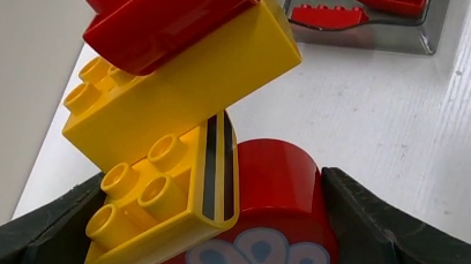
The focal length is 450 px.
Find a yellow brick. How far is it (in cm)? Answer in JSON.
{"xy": [174, 201], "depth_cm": 9.5}
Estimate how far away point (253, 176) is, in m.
0.119
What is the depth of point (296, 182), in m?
0.119
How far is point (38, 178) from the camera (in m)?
0.567
